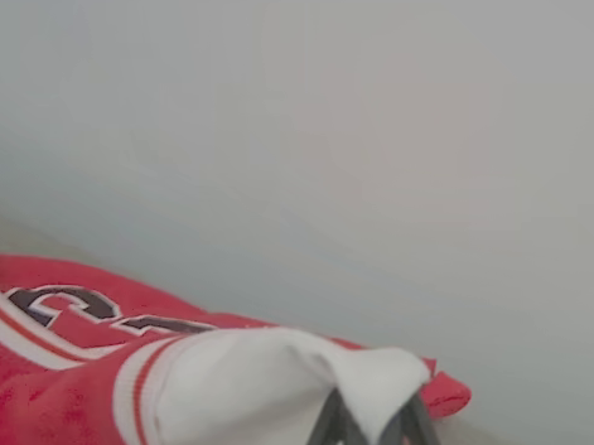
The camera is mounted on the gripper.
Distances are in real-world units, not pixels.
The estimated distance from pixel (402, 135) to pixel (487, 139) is 1.8 inches.
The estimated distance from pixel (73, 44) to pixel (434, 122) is 8.8 inches.
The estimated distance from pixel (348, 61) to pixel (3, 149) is 11.1 inches.
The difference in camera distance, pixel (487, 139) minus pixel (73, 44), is -2.9 inches.
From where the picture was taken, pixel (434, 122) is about 13.2 inches away.
